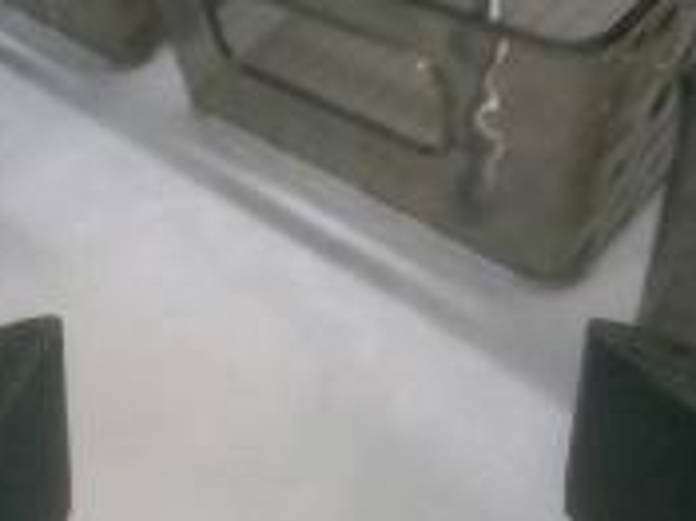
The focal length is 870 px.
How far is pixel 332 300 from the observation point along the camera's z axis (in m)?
0.239

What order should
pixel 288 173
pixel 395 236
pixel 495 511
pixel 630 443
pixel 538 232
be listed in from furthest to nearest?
1. pixel 288 173
2. pixel 395 236
3. pixel 538 232
4. pixel 495 511
5. pixel 630 443

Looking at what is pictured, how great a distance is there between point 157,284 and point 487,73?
114mm

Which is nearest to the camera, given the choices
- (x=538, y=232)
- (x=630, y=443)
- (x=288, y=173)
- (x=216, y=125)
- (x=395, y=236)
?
(x=630, y=443)

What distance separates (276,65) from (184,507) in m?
0.164

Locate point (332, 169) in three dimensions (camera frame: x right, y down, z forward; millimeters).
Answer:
(-6, -27, 264)

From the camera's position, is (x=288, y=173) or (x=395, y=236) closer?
(x=395, y=236)

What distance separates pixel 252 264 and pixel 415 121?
0.069 m

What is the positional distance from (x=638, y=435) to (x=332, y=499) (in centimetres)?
12.1

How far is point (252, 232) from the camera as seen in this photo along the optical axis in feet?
0.851

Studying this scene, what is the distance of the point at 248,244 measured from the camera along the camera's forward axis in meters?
0.256

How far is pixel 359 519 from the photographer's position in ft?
0.648

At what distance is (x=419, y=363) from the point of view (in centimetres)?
22.3

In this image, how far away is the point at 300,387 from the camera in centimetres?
22.2

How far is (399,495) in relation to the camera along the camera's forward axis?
0.201m

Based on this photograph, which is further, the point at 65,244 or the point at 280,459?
the point at 65,244

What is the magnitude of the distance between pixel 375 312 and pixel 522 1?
0.137 metres

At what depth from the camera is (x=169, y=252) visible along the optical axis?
258 mm

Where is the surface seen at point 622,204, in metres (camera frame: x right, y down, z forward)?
(0.068, -0.014, 0.230)

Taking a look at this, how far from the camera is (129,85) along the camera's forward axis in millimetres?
314

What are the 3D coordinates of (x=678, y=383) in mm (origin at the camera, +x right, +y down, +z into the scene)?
(32, 12, 88)

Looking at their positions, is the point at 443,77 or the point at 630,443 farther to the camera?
the point at 443,77

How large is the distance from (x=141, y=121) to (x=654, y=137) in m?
0.166
